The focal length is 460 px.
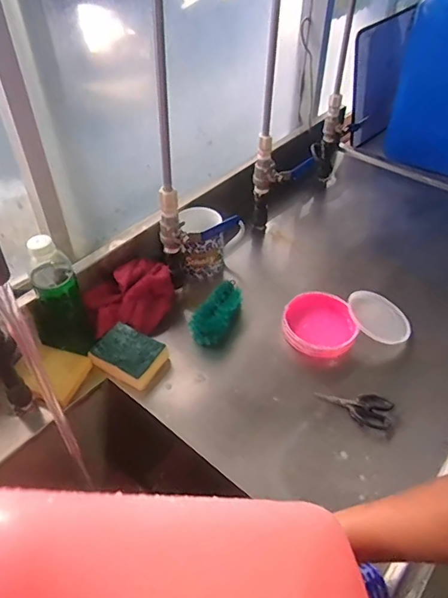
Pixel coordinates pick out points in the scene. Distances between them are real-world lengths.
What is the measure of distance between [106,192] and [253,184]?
27.6cm

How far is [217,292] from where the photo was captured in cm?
78.3

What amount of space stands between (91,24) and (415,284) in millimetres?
1759

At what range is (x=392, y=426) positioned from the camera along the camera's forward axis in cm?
64.9

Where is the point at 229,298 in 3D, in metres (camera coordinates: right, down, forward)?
(0.010, -0.001, 0.778)

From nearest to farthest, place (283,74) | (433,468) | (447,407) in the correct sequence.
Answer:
(433,468), (447,407), (283,74)

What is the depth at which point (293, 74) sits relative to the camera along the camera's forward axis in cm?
108.2

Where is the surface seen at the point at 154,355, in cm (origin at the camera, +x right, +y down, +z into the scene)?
(-10.6, 8.6, 70.3)

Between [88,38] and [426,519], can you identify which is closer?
[426,519]

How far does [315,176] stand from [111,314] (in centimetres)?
61.0

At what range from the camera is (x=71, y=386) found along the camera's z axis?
676mm

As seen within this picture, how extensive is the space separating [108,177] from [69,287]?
0.28 m

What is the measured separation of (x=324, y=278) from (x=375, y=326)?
21.3cm

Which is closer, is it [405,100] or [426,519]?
[426,519]

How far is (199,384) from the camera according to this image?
2.324 ft

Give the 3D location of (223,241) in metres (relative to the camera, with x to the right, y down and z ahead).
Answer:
(-0.001, -0.103, 0.839)

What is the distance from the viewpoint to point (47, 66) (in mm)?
670

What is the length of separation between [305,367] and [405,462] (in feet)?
0.64

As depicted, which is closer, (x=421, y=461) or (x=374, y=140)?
(x=421, y=461)

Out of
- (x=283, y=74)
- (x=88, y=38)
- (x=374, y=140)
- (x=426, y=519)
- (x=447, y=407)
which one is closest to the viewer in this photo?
(x=426, y=519)

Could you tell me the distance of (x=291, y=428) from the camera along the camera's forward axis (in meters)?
0.65

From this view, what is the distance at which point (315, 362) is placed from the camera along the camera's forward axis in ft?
2.42

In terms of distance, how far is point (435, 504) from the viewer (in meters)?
0.44
